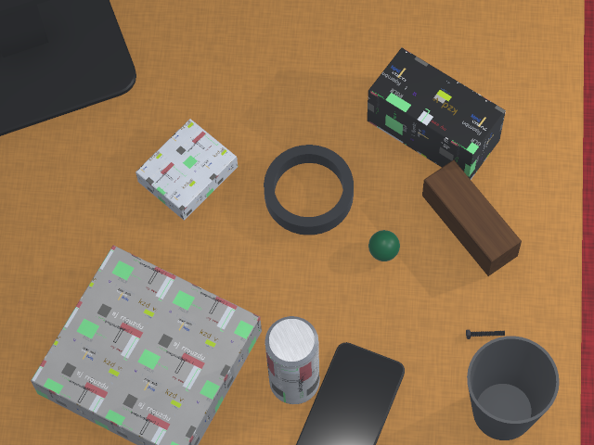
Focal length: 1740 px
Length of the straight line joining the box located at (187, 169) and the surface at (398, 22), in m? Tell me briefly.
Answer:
Around 0.31 m, point to point.
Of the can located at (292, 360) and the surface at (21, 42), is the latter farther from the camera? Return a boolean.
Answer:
True
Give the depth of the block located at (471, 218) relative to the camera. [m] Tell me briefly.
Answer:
Somewhere near 1.86 m.
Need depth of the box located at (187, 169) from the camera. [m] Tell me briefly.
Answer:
About 1.91 m.
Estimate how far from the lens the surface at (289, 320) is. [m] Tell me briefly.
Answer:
Roughly 1.72 m from the viewpoint.
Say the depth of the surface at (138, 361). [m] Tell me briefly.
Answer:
1.80 m, roughly.
